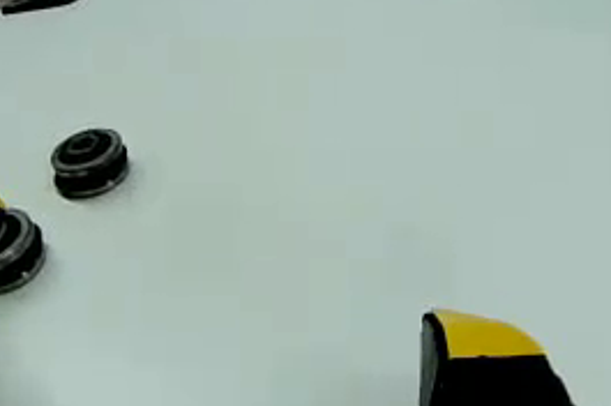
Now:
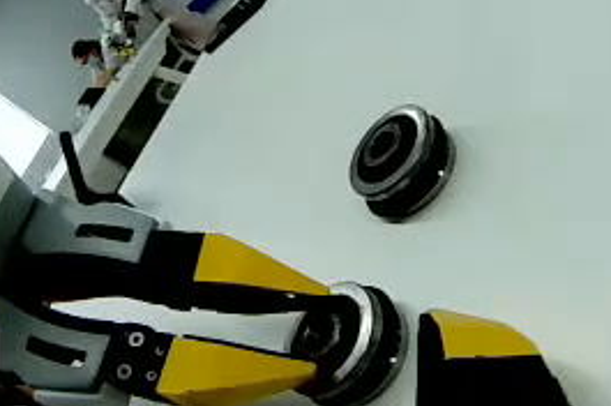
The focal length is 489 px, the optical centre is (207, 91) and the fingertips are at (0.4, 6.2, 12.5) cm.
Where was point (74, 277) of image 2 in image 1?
out of view
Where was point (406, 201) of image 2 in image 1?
[77, 186]
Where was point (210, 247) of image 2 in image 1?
out of view
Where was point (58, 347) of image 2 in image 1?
out of view
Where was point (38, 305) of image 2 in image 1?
out of view
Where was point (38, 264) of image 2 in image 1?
out of view
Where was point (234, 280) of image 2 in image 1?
out of view
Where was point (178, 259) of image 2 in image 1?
out of view
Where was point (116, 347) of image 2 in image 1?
out of view
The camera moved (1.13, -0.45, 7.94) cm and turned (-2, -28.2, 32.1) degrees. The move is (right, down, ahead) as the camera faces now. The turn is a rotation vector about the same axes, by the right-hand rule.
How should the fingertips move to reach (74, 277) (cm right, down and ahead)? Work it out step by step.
Same point in image 1: out of view, so can't triangulate
Depth ≈ 18.1 cm
Right of the camera ≈ -5.3 cm
Down from the camera ≈ 7.5 cm
Offset = (right, down, depth) − fingertips = (-5.3, 7.5, 18.1) − (0.4, 6.2, 12.5) = (-5.7, 1.3, 5.6) cm
Would closing now pinch that exact spot? no
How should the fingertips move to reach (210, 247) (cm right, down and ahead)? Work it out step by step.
Same point in image 1: out of view, so can't triangulate
Depth ≈ 16.4 cm
Right of the camera ≈ 0.1 cm
Down from the camera ≈ 5.4 cm
Offset = (right, down, depth) − fingertips = (0.1, 5.4, 16.4) − (0.4, 6.2, 12.5) = (-0.3, -0.8, 3.9) cm
Would closing now pinch that exact spot? no
